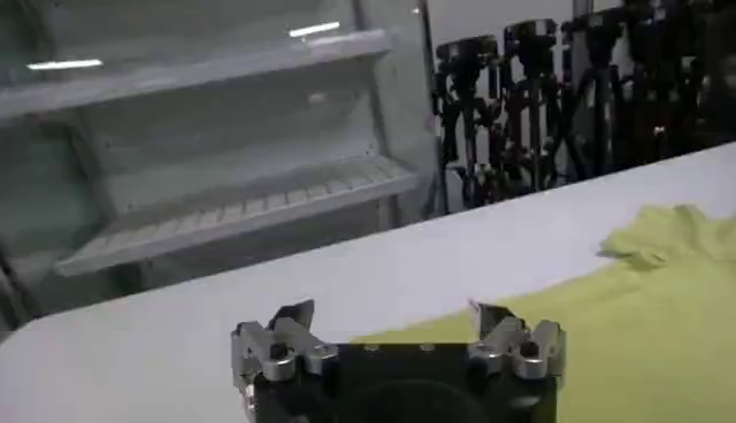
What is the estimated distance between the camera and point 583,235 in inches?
17.74

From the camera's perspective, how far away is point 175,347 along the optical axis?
382mm

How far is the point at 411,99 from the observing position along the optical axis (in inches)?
39.09

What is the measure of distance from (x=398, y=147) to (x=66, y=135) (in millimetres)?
958

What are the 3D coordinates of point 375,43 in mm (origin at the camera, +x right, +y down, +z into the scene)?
(15, -431, 940)

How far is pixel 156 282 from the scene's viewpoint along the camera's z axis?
124.7 cm

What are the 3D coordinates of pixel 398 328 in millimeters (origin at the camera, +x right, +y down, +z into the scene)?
(27, 103, 350)

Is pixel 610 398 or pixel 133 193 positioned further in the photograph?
pixel 133 193

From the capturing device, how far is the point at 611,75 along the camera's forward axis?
1.288m

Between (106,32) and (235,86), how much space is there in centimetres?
36.7

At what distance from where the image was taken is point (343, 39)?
0.931 metres

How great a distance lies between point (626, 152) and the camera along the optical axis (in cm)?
128.6

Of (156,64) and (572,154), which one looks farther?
(572,154)

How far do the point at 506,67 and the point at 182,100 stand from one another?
1.000 metres

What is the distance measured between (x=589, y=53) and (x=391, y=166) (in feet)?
2.692

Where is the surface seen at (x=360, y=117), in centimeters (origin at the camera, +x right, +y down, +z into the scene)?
(-3.0, -34.2, 131.9)

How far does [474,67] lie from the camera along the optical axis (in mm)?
1093

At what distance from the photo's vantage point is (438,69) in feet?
4.028

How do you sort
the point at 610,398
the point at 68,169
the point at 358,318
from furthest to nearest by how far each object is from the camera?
the point at 68,169, the point at 358,318, the point at 610,398

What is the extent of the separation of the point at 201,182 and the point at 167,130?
0.613 feet

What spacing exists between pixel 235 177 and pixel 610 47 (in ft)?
4.405

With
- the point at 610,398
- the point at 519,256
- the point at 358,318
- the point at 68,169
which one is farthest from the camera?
the point at 68,169

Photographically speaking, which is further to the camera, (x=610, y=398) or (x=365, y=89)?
(x=365, y=89)
